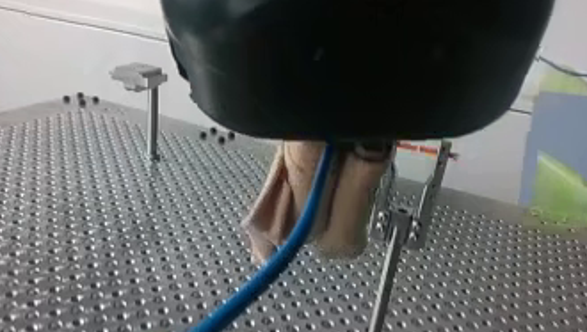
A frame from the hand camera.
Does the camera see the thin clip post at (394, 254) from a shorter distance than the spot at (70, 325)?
yes
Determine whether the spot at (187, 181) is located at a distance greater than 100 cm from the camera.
no
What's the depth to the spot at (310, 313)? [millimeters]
404 mm
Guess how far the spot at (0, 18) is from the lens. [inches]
58.6 in
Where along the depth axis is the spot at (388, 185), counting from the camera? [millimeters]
298 mm
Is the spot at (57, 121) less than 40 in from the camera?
yes
